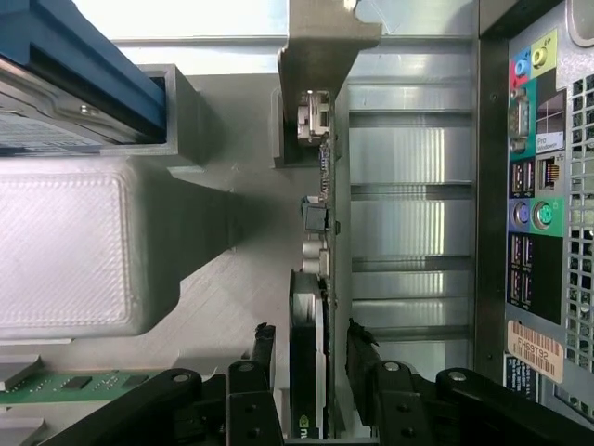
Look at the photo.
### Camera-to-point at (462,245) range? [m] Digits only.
0.20

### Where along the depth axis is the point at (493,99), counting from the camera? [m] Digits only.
0.18

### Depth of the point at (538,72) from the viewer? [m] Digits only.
0.16

